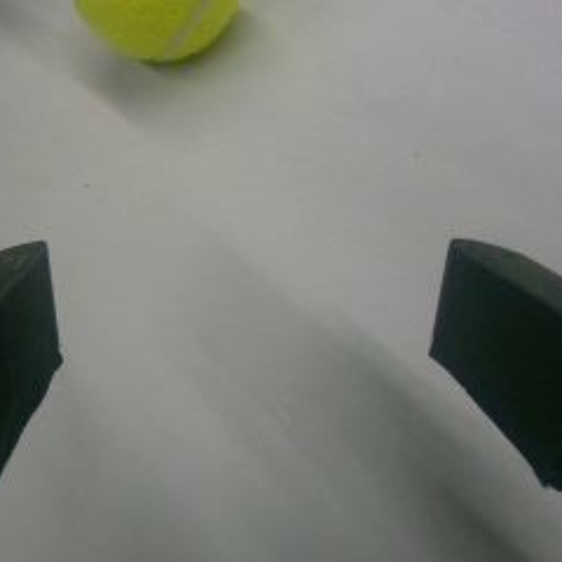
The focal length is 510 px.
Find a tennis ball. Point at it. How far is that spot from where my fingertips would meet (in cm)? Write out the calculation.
Where the fingertips would meet: at (249, 319), depth ≈ 11.2 cm
Tennis ball: at (160, 29), depth ≈ 16.6 cm
Ahead = object depth - fingertip depth = 16.6 - 11.2 = 5.4 cm
Right of the fingertips ≈ -2.5 cm
Down from the fingertips ≈ -9.1 cm
Total distance = sqrt(ahead^2 + right^2 + down^2) = sqrt(5.4^2 + (-2.5)^2 + (-9.1)^2) = 10.9 cm
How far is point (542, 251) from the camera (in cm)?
12.8
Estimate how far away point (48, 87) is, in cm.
21.8
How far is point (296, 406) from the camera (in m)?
0.127
